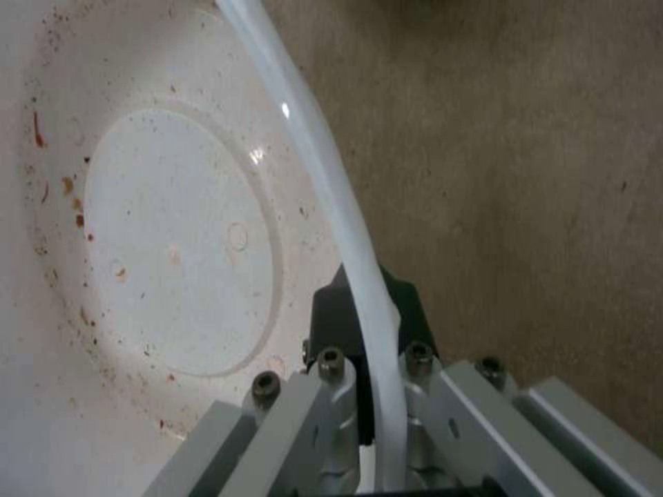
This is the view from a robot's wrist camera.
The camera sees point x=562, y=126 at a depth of 61 centimetres.
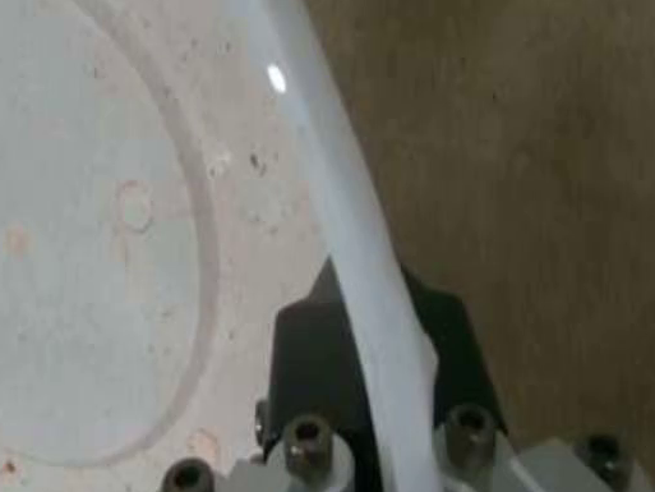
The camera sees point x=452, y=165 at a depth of 72 centimetres.
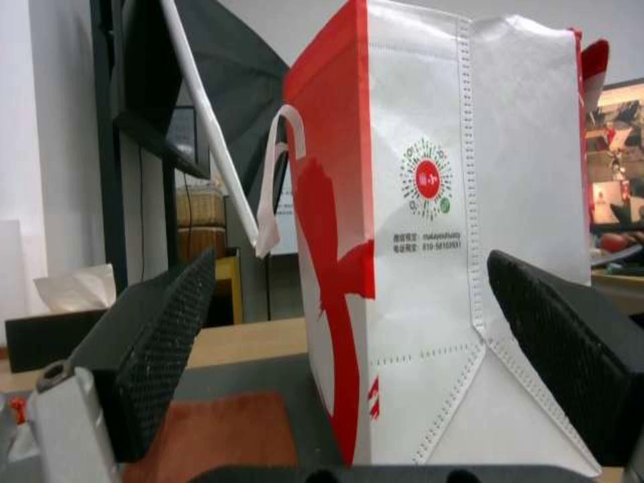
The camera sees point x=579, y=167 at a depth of 28 centimetres.
